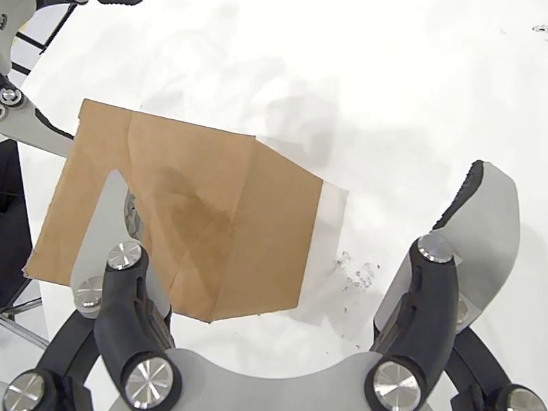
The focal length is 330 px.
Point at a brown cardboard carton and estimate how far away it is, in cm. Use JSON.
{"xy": [228, 213], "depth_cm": 14.1}
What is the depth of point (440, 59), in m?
0.20
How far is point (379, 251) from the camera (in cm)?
18.3
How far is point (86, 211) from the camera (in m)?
0.14
